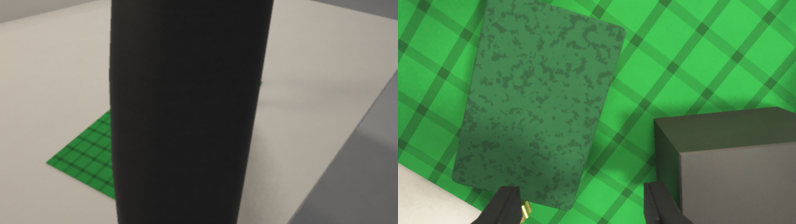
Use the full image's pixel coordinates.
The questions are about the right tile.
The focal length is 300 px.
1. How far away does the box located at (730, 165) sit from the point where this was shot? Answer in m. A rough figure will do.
Somewhere near 0.13 meters.
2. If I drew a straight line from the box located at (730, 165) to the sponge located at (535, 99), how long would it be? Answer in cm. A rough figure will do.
About 10 centimeters, straight-line.
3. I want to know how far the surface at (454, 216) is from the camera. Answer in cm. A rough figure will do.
21 centimeters or so.
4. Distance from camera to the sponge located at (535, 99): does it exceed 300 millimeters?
no
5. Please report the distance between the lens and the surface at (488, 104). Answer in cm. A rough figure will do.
15 centimeters from the camera.
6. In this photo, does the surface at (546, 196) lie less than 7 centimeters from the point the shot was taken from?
no
